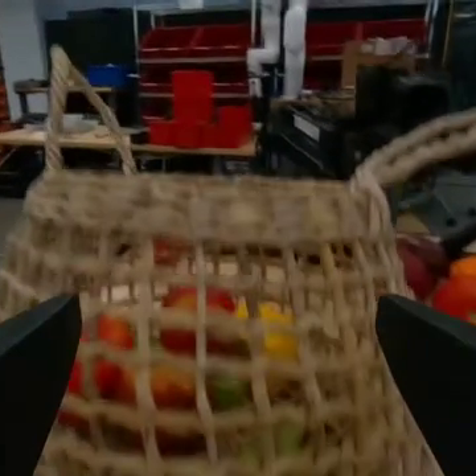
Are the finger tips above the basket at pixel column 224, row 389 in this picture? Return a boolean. True.
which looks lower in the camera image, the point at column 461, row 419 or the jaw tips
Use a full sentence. The point at column 461, row 419 is lower in the camera image.
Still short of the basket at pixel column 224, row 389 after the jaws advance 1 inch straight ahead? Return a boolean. True
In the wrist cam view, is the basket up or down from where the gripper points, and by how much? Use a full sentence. In the eye-in-hand camera, the up/down gap between the gripper's aim and the basket is 3.0 inches down.
